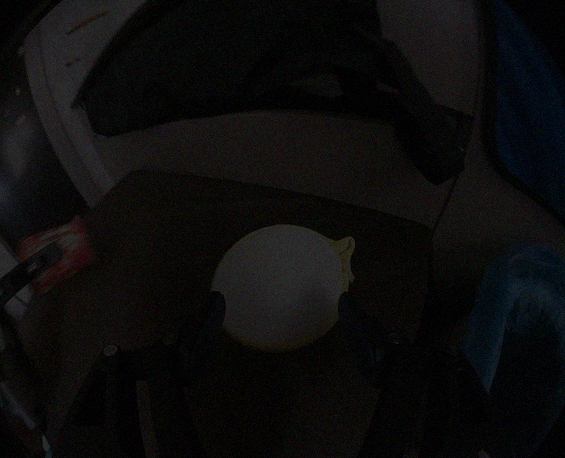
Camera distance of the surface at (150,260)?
0.216 m
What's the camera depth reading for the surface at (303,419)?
0.104 m
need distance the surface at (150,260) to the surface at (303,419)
0.220 m
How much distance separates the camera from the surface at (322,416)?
0.104 m
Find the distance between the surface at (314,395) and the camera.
0.115 m
